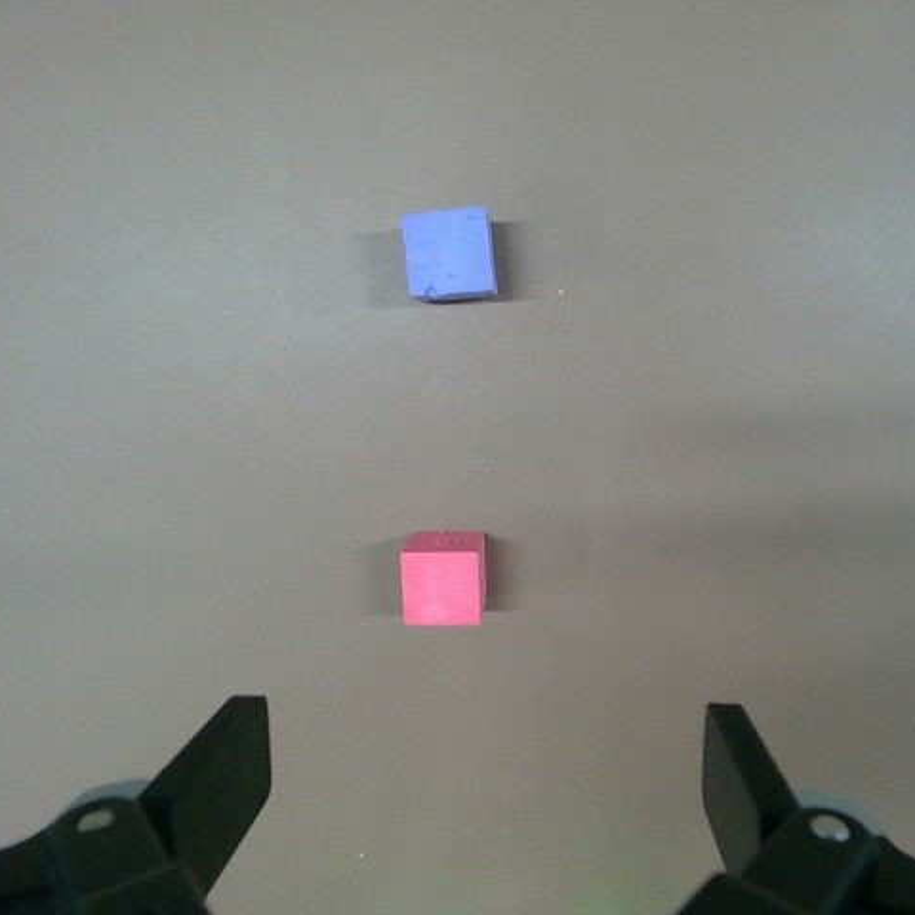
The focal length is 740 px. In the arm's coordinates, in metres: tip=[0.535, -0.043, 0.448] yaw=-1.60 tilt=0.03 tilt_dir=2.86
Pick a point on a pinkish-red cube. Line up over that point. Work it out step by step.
Pinkish-red cube: at (441, 561)
Where the gripper would land: (526, 477)
Gap right in the image ~ -0.065 m
Gap up in the image ~ -0.056 m
Image right, in the arm's axes = (cos(yaw), sin(yaw)) = (cos(-1.60), sin(-1.60)) = (-0.029, -1.000)
Image up, in the arm's axes = (-sin(yaw), cos(yaw)) = (1.000, -0.029)
Move = gap right * image right + gap up * image up = -0.065 * (-0.029, -1.000) + (-0.056) * (1.000, -0.029) = (-0.054, 0.067) m
Target = tip + move = (0.535, -0.043) + (-0.054, 0.067) = (0.481, 0.024) m
Distance to move = sqrt((-0.054)**2 + 0.067**2) = 0.086 m
Lined up to begin with (within 0.02 m)? 0.086 >= 0.02, so no
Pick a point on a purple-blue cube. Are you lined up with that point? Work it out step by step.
Purple-blue cube: at (448, 243)
Where the gripper would land: (526, 477)
Gap right in the image ~ -0.051 m
Gap up in the image ~ 0.178 m
Image right, in the arm's axes = (cos(yaw), sin(yaw)) = (cos(-1.60), sin(-1.60)) = (-0.029, -1.000)
Image up, in the arm's axes = (-sin(yaw), cos(yaw)) = (1.000, -0.029)
Move = gap right * image right + gap up * image up = -0.051 * (-0.029, -1.000) + 0.178 * (1.000, -0.029) = (0.179, 0.046) m
Target = tip + move = (0.535, -0.043) + (0.179, 0.046) = (0.714, 0.003) m
Distance to move = sqrt(0.179**2 + 0.046**2) = 0.185 m
Lined up (within 0.02 m)? 0.185 >= 0.02, so no
